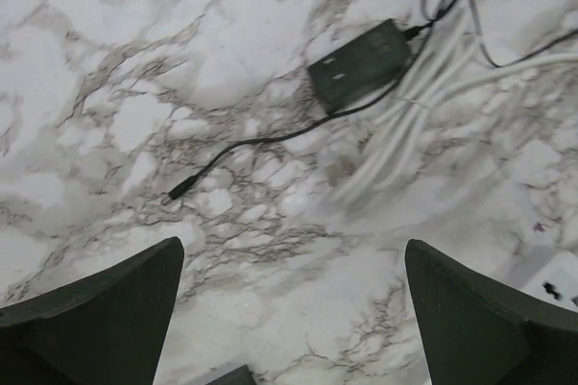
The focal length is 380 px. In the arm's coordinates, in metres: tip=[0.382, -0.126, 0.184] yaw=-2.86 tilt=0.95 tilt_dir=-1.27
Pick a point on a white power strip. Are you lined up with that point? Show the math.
White power strip: at (560, 277)
Spot straight below the gripper: (307, 238)
Offset right in the picture ≈ 0.190 m
Offset up in the picture ≈ -0.030 m
Picture right, in the arm's axes = (cos(yaw), sin(yaw)) = (cos(-2.86), sin(-2.86)) = (-0.961, -0.278)
Picture up, in the arm's axes = (-sin(yaw), cos(yaw)) = (0.278, -0.961)
Move = offset right * picture right + offset up * picture up = 0.190 * (-0.961, -0.278) + (-0.030) * (0.278, -0.961) = (-0.191, -0.024) m
Target = tip + move = (0.382, -0.126) + (-0.191, -0.024) = (0.191, -0.150) m
Length of the move = sqrt((-0.191)^2 + (-0.024)^2) = 0.193 m
Lined up (within 0.02 m)? 0.193 >= 0.02, so no
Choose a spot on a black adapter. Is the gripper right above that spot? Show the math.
Black adapter: at (363, 65)
Spot straight below the gripper: (307, 238)
Offset right in the picture ≈ 0.043 m
Offset up in the picture ≈ 0.124 m
Picture right, in the arm's axes = (cos(yaw), sin(yaw)) = (cos(-2.86), sin(-2.86)) = (-0.961, -0.278)
Picture up, in the arm's axes = (-sin(yaw), cos(yaw)) = (0.278, -0.961)
Move = offset right * picture right + offset up * picture up = 0.043 * (-0.961, -0.278) + 0.124 * (0.278, -0.961) = (-0.007, -0.131) m
Target = tip + move = (0.382, -0.126) + (-0.007, -0.131) = (0.375, -0.257) m
Length of the move = sqrt((-0.007)^2 + (-0.131)^2) = 0.131 m
Lined up (within 0.02 m)? 0.131 >= 0.02, so no
